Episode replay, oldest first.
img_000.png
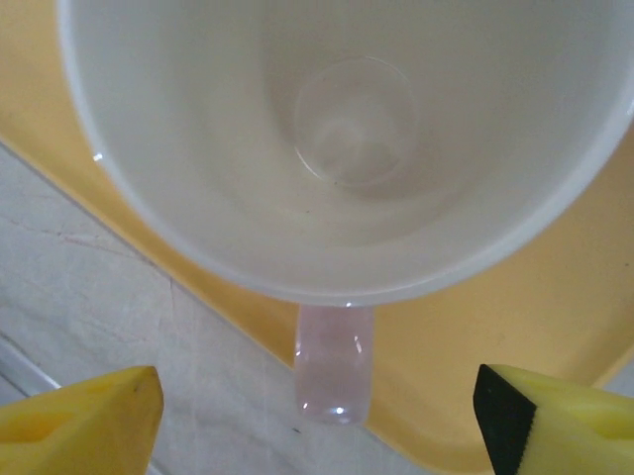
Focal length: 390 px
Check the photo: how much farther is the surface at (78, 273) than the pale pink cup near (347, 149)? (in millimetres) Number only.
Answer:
32
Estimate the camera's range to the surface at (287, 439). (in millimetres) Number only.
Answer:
173
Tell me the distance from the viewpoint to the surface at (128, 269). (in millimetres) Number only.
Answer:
175
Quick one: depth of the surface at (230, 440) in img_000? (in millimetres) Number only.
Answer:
178
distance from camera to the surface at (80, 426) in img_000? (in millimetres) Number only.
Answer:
64
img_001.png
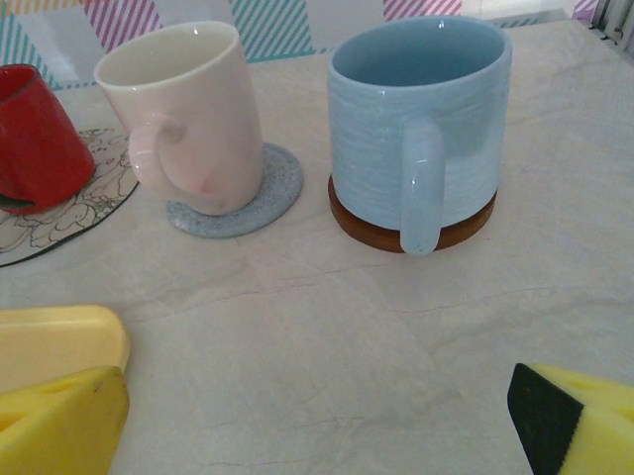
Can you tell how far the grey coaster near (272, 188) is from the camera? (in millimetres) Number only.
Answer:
283
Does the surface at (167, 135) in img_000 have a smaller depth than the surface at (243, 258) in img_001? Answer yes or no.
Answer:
Yes.
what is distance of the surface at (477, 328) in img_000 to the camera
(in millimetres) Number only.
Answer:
150
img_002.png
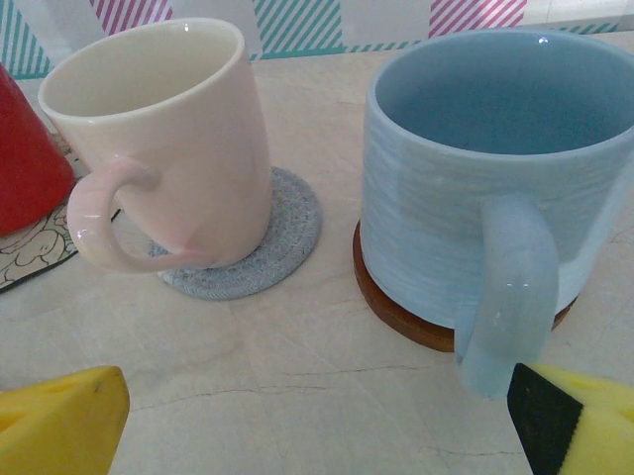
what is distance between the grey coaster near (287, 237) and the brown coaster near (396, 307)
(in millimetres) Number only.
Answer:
76
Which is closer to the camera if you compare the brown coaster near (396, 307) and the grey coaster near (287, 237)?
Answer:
brown coaster
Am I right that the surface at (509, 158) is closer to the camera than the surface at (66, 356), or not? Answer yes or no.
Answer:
Yes.
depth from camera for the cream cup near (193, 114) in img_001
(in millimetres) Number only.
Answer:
199
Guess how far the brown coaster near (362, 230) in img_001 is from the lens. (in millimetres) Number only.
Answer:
236
